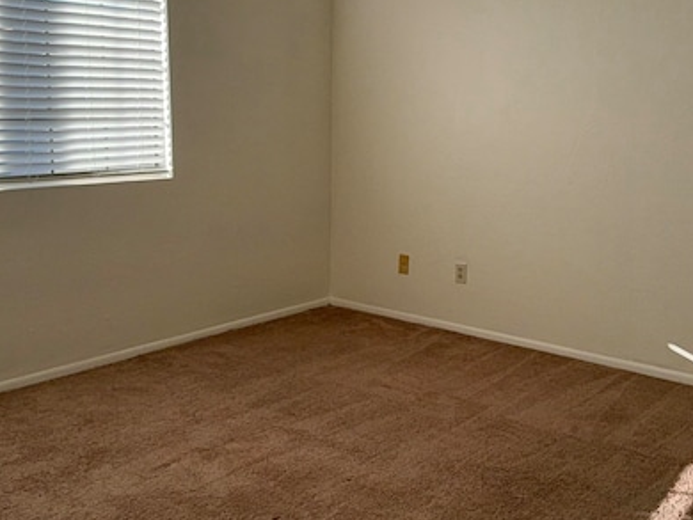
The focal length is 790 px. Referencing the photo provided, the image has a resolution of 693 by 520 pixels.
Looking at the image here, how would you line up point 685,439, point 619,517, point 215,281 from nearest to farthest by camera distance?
point 619,517
point 685,439
point 215,281

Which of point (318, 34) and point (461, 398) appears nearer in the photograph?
point (461, 398)

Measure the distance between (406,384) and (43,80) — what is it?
6.55 ft

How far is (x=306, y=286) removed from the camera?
4.63 meters

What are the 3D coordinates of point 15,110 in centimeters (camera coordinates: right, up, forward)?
(-135, 61, 322)

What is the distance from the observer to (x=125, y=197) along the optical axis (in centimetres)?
364

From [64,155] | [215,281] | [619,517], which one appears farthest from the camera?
[215,281]

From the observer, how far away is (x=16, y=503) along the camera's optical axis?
2403 millimetres

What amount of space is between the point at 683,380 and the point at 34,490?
261 cm

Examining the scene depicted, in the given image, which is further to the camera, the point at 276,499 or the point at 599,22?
the point at 599,22

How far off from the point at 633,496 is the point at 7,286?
2477mm

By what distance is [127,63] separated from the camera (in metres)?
3.59

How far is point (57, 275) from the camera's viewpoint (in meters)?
3.43

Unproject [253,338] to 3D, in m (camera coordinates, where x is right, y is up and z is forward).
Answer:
(-0.47, -0.40, 4.07)

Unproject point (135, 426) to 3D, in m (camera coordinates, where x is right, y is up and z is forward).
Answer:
(-0.77, -0.61, 2.96)

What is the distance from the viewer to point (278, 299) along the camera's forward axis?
4.48 meters

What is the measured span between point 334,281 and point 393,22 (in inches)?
60.7

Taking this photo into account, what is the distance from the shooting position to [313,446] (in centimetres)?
280

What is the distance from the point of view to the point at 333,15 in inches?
177

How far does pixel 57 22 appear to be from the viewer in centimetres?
331

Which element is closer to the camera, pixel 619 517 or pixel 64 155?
pixel 619 517

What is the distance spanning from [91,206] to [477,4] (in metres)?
2.08

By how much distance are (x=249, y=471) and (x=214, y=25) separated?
226cm
